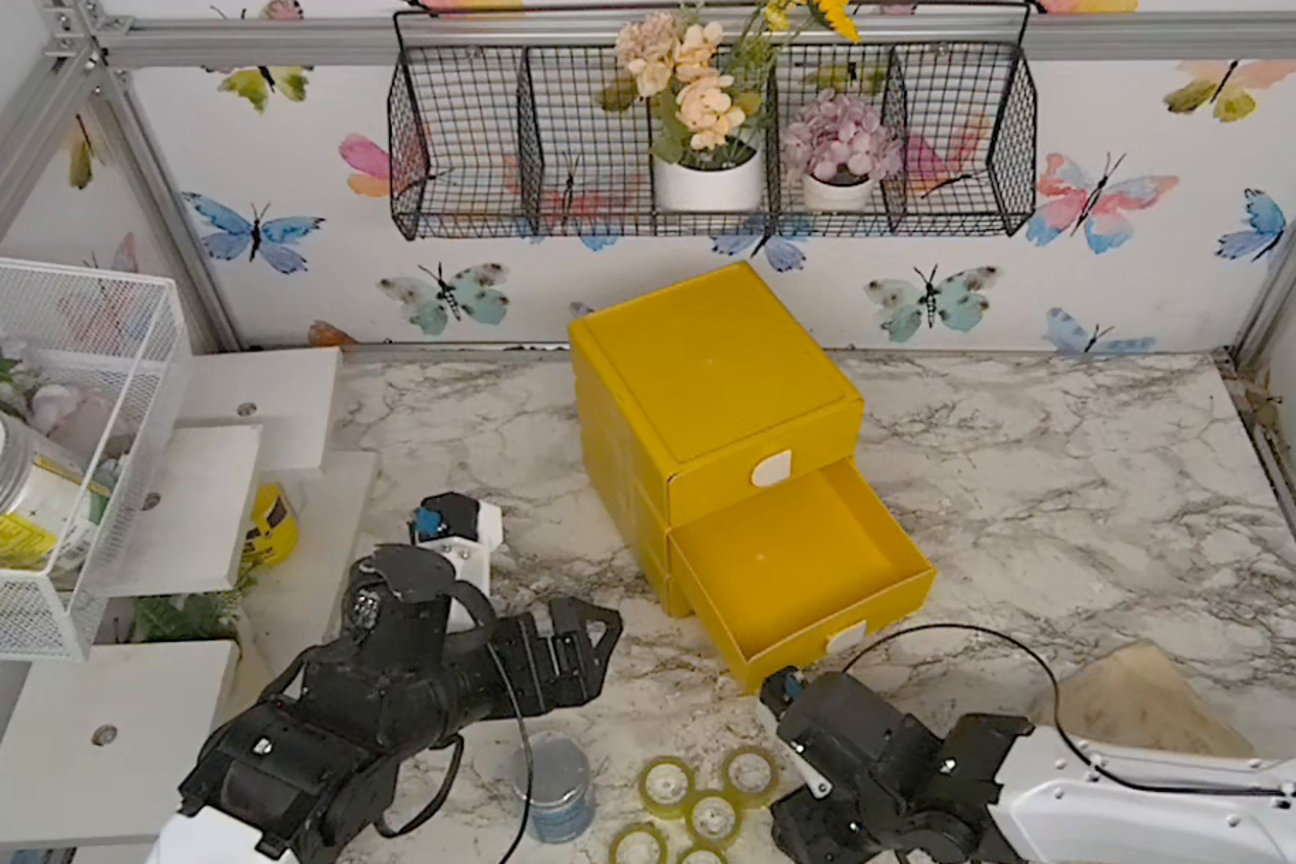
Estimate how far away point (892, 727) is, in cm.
68.1
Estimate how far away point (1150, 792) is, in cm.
52.3
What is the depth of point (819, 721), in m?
0.680
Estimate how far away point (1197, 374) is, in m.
1.224
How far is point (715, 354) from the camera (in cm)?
93.1
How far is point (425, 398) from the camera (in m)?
1.202
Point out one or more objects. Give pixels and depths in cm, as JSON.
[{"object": "yellow toy on shelf", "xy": [275, 533], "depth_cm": 100.2}]
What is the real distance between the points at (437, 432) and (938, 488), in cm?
54.5
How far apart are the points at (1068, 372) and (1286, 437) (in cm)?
25.7
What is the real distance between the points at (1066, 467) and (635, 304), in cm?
50.1
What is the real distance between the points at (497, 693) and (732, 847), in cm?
32.0
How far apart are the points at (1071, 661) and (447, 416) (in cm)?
69.4
